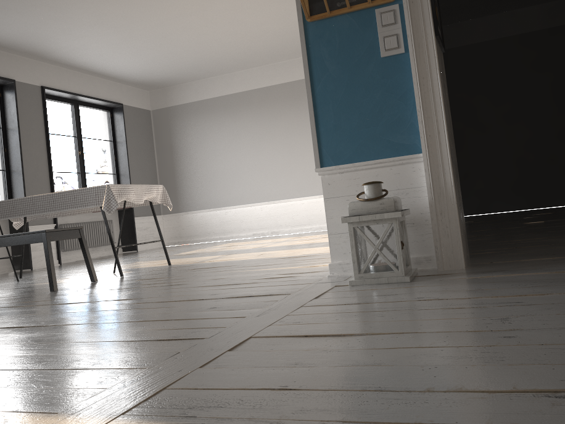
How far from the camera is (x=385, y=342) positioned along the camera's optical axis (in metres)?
1.50

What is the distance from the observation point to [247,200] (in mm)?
9789

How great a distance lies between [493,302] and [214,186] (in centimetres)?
845

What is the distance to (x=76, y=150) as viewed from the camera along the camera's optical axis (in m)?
8.84

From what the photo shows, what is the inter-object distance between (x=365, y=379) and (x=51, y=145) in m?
52.9

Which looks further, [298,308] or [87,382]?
[298,308]

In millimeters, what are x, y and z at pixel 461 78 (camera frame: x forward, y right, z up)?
(8341, 2775, 2069)

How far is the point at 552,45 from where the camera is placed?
7.84m

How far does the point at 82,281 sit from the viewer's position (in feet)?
15.2

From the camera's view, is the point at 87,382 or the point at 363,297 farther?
the point at 363,297

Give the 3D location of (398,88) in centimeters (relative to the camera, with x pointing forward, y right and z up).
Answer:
(280, 60, 64)

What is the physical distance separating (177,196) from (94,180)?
46.8 m

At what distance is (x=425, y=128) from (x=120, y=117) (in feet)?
25.9

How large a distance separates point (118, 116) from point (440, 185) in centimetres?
801

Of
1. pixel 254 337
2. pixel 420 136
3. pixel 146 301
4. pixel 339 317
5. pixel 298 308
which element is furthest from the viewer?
pixel 146 301

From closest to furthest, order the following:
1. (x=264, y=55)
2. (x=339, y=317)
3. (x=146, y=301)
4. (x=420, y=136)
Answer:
1. (x=339, y=317)
2. (x=420, y=136)
3. (x=146, y=301)
4. (x=264, y=55)

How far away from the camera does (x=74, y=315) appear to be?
273cm

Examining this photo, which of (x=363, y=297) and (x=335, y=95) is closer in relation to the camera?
(x=363, y=297)

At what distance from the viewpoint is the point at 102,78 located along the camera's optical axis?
30.2ft

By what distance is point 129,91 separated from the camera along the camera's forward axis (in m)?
9.90

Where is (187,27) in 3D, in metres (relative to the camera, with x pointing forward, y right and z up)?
(7.25, -1.28, 2.48)

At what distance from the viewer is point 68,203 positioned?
4742mm

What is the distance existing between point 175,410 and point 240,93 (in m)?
8.98
